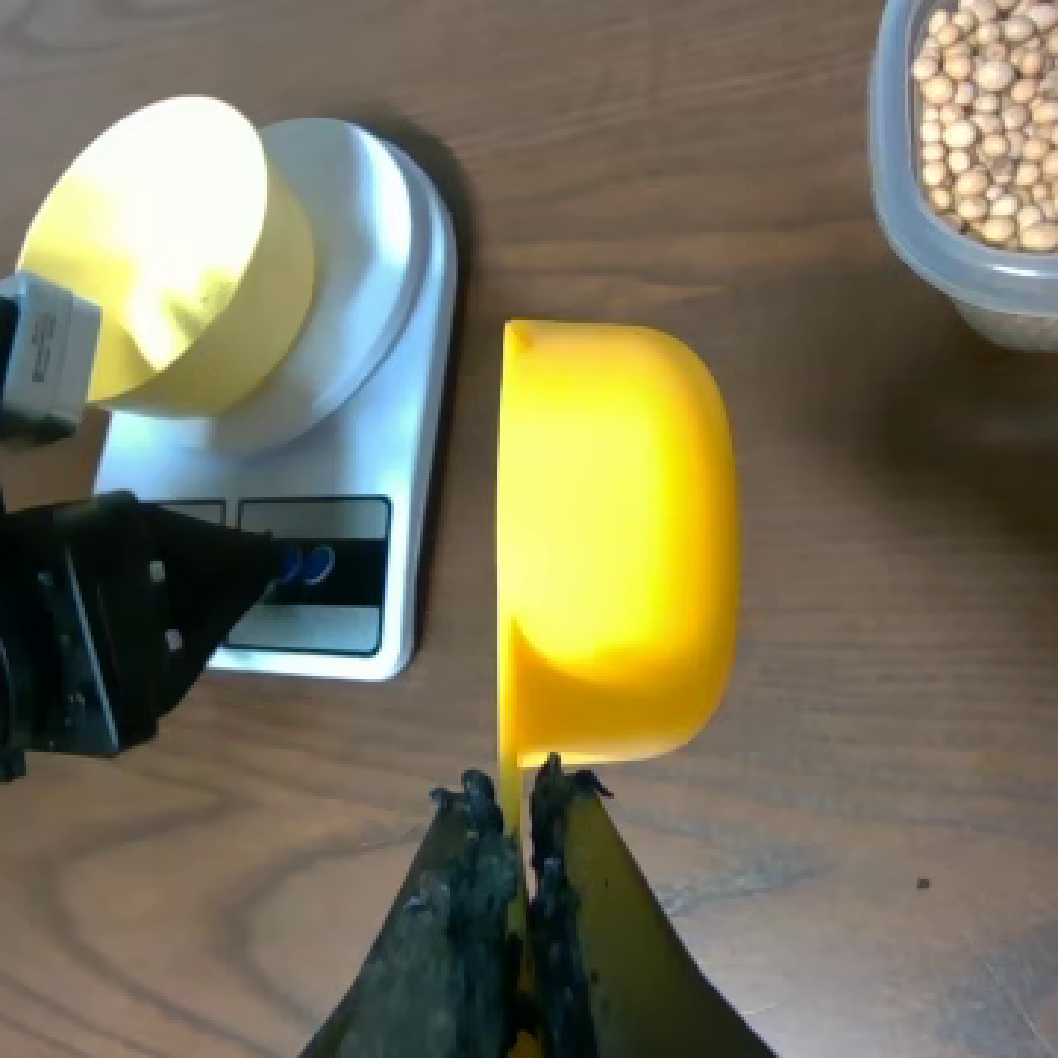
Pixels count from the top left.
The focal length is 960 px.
If the camera were level and pointing due south, would the white scale at 307,468 be toward the west or east? Answer: East.
Moving the white scale at 307,468 which way, left or right, would make it more off-centre in the picture? Answer: Left.
